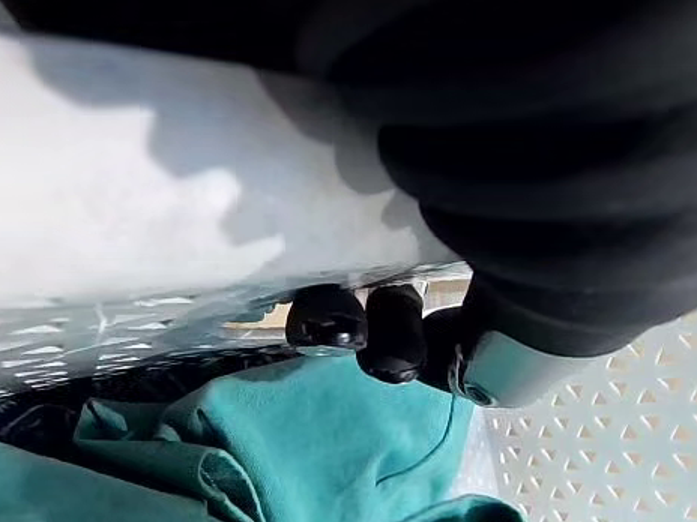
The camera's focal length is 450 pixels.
Operator: Of the spot at (71, 521) and the spot at (383, 258), which has the smaller depth? Format: JSON
Robot: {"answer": "spot at (383, 258)"}
Operator: Measure the spot at (182, 516) to the spot at (430, 464), straight line. Measure in centimetres. Roughly is fine. Format: JSON
Robot: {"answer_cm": 10}
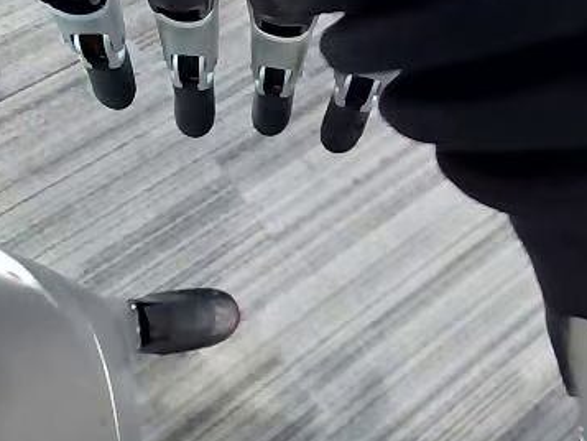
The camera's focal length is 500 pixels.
Operator: Of the spot at (211, 436) and the spot at (23, 374), which has the smaller depth? Format: JSON
Robot: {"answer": "spot at (23, 374)"}
Operator: Measure the spot at (175, 288) to the spot at (211, 436), straight line. Measure in centimetres. Roughly is fine. Format: JSON
Robot: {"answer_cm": 16}
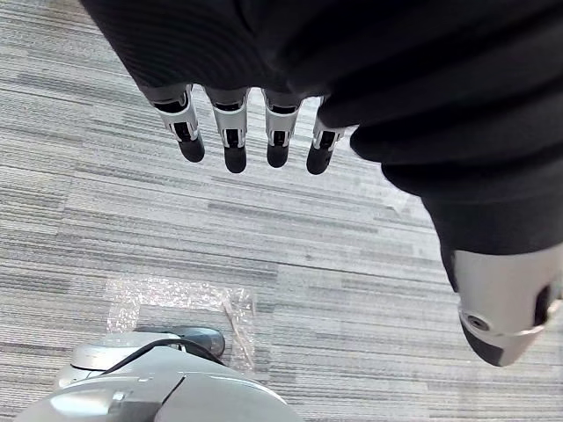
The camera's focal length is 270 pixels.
Operator: Of the spot at (365, 219) and the spot at (250, 355), which has the smaller depth? Format: JSON
Robot: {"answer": "spot at (250, 355)"}
Operator: Measure the spot at (15, 289) to the spot at (15, 148), straight line. Measure in centimetres. Roughly is fine. Format: JSON
Robot: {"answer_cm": 29}
